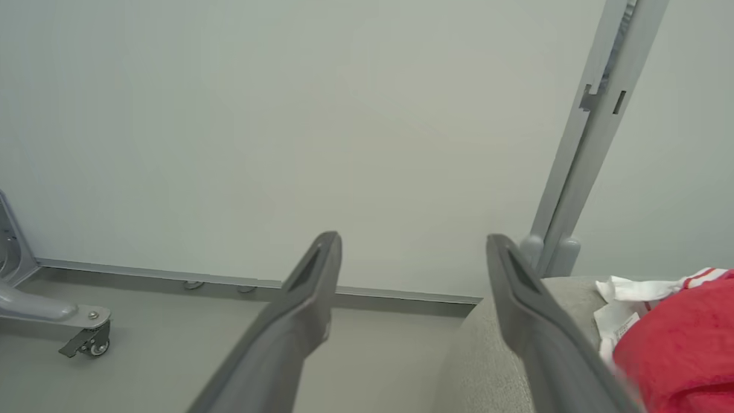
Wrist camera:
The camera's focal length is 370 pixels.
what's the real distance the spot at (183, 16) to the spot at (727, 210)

913mm

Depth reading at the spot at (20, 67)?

565mm

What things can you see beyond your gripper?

White panels, metal posts, a caster wheel on a grey leg, a rounded grey fabric-like object, and red and white cloth-like material.

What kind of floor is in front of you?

A plain, smooth grey floor.

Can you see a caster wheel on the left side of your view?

Yes, there is a small caster wheel on the left, at the end of a grey leg.

